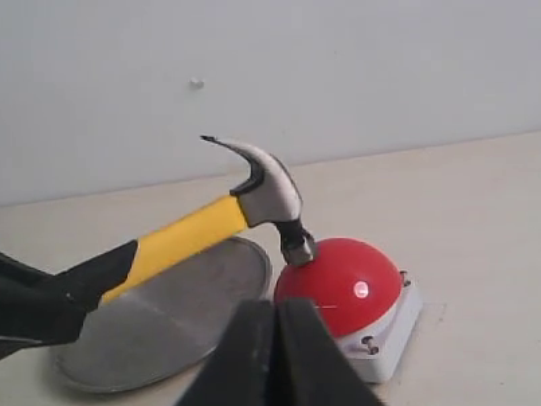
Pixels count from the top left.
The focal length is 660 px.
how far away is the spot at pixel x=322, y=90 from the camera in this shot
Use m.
0.740 m

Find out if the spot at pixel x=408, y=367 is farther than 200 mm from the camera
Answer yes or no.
yes

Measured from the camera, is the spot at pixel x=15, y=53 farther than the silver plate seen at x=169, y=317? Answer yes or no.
yes

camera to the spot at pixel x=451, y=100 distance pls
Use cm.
69.0 cm

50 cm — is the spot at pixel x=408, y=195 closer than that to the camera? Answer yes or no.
no

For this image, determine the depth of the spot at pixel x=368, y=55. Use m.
0.696 m

